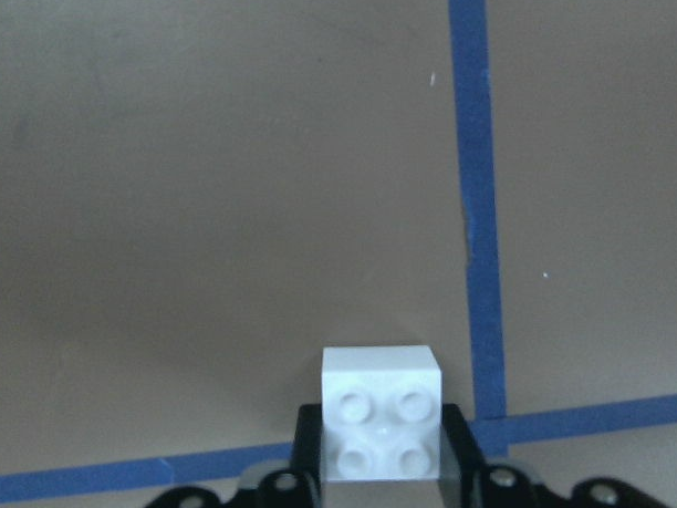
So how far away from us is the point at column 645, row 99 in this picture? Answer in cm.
14.2 centimeters
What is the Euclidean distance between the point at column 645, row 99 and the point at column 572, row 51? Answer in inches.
1.0 inches
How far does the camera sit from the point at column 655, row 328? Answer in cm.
15.6 centimeters
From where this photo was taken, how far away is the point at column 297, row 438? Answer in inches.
5.4 inches
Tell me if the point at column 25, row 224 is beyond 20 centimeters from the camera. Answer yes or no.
no
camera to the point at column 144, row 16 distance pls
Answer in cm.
13.6 centimeters
